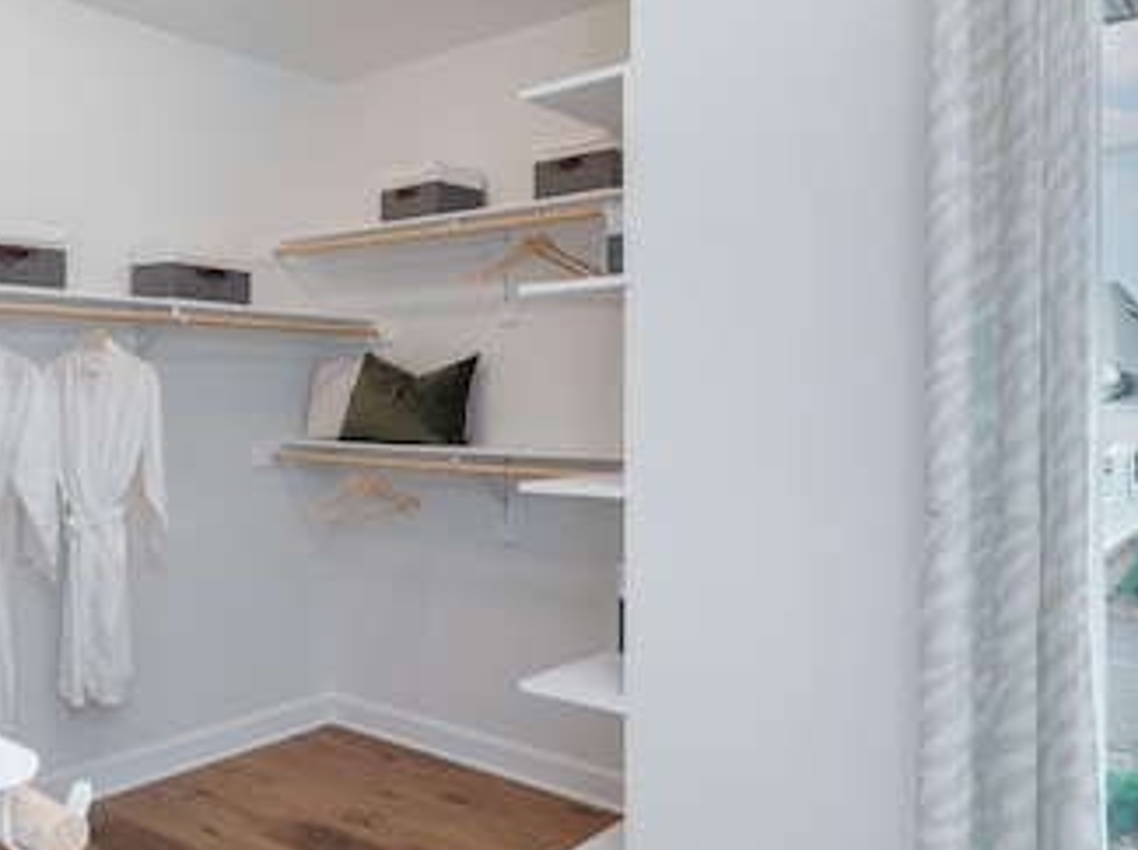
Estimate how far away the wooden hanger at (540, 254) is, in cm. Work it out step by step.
Endpoints: (475, 275), (601, 272)
Real size ≈ 36.9 cm
Size in the image = sqrt((601 - 475)^2 + (275 - 272)^2) = 126 px
Focal length ≈ 980 px
Depth = focal length * real size / size in the image = 980 * 36.9 / 126 = 287.0 cm
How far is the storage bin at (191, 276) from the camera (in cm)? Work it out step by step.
Endpoints: (129, 273), (253, 284)
Real size ≈ 38.8 cm
Size in the image = sqrt((253 - 129)^2 + (284 - 273)^2) = 124 px
Depth = focal length * real size / size in the image = 980 * 38.8 / 124 = 306.6 cm
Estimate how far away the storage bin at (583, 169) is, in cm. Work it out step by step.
Endpoints: (533, 178), (623, 165)
Real size ≈ 23.1 cm
Size in the image = sqrt((623 - 533)^2 + (178 - 165)^2) = 91 px
Depth = focal length * real size / size in the image = 980 * 23.1 / 91 = 248.8 cm
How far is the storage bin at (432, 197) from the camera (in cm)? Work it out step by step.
Endpoints: (378, 199), (486, 183)
Real size ≈ 33.5 cm
Size in the image = sqrt((486 - 378)^2 + (199 - 183)^2) = 109 px
Depth = focal length * real size / size in the image = 980 * 33.5 / 109 = 301.2 cm
